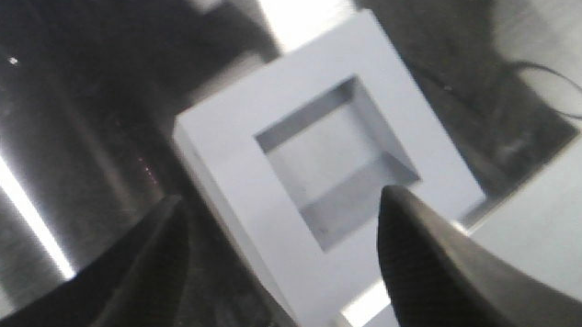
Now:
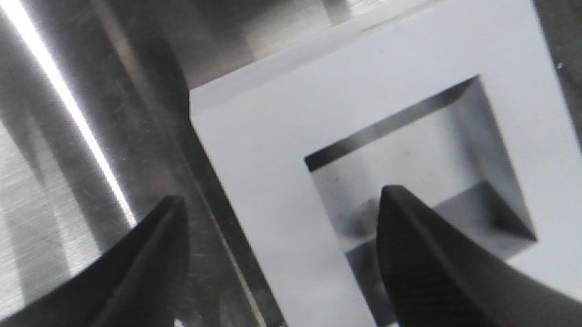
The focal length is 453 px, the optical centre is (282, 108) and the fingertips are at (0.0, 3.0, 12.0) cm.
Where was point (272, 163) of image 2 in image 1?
[232, 140]
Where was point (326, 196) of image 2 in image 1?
[278, 169]
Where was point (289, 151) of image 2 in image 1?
[241, 130]
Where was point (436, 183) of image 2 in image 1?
[351, 154]
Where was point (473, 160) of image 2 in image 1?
[372, 138]
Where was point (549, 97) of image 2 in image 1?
[405, 84]
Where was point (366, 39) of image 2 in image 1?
[280, 58]
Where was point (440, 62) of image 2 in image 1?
[329, 68]
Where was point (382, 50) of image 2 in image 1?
[292, 63]
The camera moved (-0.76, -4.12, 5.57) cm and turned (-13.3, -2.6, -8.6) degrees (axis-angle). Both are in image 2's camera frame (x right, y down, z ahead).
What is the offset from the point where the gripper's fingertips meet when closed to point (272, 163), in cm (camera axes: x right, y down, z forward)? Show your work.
In image 1: (232, 140)
Lens distortion: small
Without the rotation = (232, 140) rotated by (13.3, 2.6, 8.6) degrees = (256, 28)
Disparity in y = 28 - 163 = -135 px
Pixels from centre = 28 - 108 = -80 px
Depth = (focal length · move down - pixels from centre · move ahead) / disparity = (453 · (-4.12) - (-80) · 5.57) / (-135) = (-1866.36 - (-445.6)) / (-135) = -1420.76 / (-135) = 10.5 cm
Right of the camera = (x - centre x) · depth / focal length = (272 - 282) · 10.5 / 453 = -0.2 cm
Down from the camera = (y - centre y) · depth / focal length = (163 - 108) · 10.5 / 453 = 1.3 cm
From the fingertips = (right, down, depth) - fingertips = (-0.2, 1.3, 10.5) - (0.0, 3.0, 12.0) = (-0.2, -1.7, -1.5) cm
Between the fingers? no
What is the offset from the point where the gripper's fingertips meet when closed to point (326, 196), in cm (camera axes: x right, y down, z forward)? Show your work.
In image 1: (278, 169)
Lens distortion: small
Without the rotation = (278, 169) rotated by (13.3, 2.6, 8.6) degrees = (297, 64)
Disparity in y = 64 - 196 = -132 px
Pixels from centre = 64 - 108 = -44 px
Depth = (focal length · move down - pixels from centre · move ahead) / disparity = (453 · (-4.12) - (-44) · 5.57) / (-132) = (-1866.36 - (-245.08)) / (-132) = -1621.28 / (-132) = 12.3 cm
Right of the camera = (x - centre x) · depth / focal length = (326 - 282) · 12.3 / 453 = 1.2 cm
Down from the camera = (y - centre y) · depth / focal length = (196 - 108) · 12.3 / 453 = 2.4 cm
From the fingertips = (right, down, depth) - fingertips = (1.2, 2.4, 12.3) - (0.0, 3.0, 12.0) = (1.2, -0.6, 0.3) cm
Between the fingers? yes
